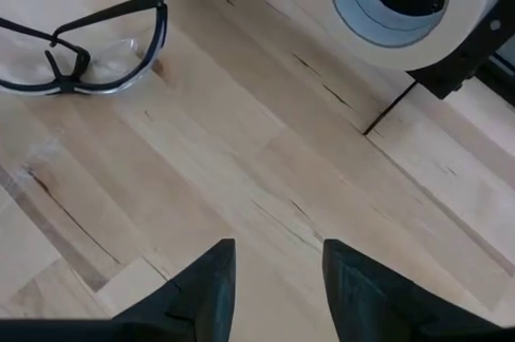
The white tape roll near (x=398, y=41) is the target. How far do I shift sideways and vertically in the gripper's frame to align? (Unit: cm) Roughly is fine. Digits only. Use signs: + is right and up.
(9, 7)
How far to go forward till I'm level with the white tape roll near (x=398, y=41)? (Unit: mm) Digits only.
154
